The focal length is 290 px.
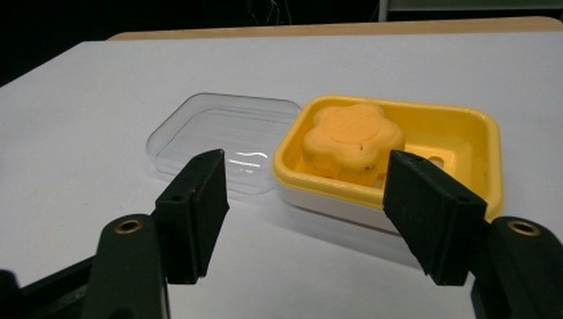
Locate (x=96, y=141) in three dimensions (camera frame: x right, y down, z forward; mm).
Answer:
(-201, -19, 312)

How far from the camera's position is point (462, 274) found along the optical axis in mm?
72

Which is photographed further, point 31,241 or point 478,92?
point 478,92

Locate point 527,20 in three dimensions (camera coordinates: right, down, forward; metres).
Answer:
(0.317, -0.178, 0.370)

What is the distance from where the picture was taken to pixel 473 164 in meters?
0.181

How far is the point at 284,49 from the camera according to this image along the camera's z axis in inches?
15.21

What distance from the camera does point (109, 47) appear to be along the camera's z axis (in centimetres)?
53.4

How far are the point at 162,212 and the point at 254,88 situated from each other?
27.8 cm

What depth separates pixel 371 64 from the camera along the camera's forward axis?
320 mm

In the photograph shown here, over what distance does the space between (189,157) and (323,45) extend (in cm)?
23.0

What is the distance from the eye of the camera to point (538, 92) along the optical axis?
24.3cm

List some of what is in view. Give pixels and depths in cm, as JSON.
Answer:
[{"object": "soap dish", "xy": [487, 142], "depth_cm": 16.8}]

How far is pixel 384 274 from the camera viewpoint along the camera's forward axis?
160mm

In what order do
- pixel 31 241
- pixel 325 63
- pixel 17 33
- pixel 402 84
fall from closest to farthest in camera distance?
pixel 31 241
pixel 402 84
pixel 325 63
pixel 17 33

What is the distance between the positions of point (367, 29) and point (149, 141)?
13.53 inches

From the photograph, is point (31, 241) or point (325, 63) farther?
point (325, 63)

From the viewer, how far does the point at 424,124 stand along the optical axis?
7.98 inches

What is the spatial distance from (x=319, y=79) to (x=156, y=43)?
0.338 m
